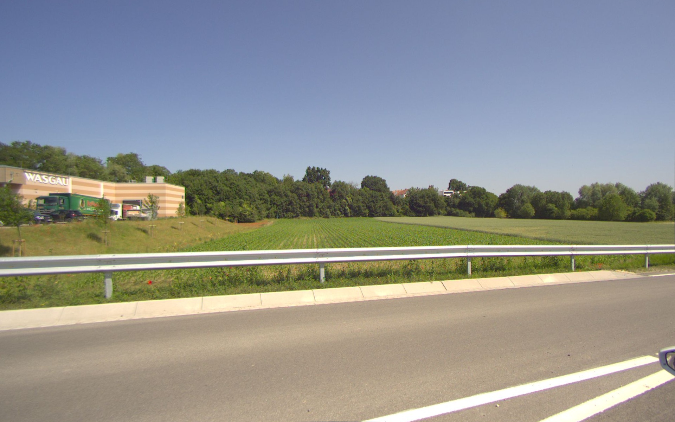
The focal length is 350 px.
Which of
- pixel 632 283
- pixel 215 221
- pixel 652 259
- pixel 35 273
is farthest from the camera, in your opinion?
pixel 215 221

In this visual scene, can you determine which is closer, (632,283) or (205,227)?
(632,283)

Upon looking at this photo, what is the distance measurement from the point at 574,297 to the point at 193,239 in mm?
47843

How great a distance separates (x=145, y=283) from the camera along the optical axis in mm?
21055

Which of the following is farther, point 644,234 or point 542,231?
point 542,231

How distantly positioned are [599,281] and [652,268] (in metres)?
4.25

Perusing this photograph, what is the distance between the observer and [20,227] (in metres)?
28.2

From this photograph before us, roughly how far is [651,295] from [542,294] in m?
2.11

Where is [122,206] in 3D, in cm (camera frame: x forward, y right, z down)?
(6001, -3777, -114)

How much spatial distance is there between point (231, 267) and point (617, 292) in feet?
26.2

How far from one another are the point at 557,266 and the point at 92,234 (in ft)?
128

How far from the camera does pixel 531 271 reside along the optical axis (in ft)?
30.5

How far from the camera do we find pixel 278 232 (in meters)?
57.5

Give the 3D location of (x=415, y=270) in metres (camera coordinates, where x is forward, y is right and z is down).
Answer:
(8.85, 1.92, 1.39)

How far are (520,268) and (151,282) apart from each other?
2032cm

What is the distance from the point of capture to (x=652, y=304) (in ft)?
20.1

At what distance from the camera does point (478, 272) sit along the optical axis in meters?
9.09

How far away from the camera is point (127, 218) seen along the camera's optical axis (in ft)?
167

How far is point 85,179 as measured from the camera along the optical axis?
187 ft

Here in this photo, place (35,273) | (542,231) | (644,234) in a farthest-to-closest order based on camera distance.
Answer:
(542,231) > (644,234) > (35,273)

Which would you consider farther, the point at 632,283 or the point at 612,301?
the point at 632,283

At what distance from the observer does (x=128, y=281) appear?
21.4m

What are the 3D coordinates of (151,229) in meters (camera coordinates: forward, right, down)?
(45.17, -24.58, 2.03)
